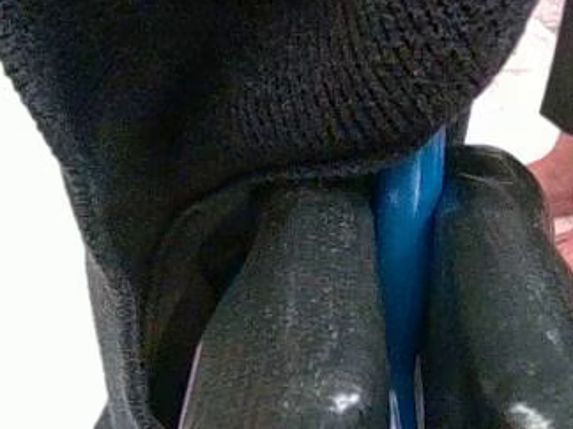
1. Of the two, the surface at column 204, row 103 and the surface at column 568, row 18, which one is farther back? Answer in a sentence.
I'd go with the surface at column 568, row 18.
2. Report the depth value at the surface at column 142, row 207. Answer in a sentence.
The camera is 9.4 cm from the surface at column 142, row 207.
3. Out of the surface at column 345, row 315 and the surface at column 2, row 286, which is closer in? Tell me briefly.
Should be the surface at column 345, row 315.
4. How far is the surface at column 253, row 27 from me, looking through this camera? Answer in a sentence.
I'd say 7.7 cm.
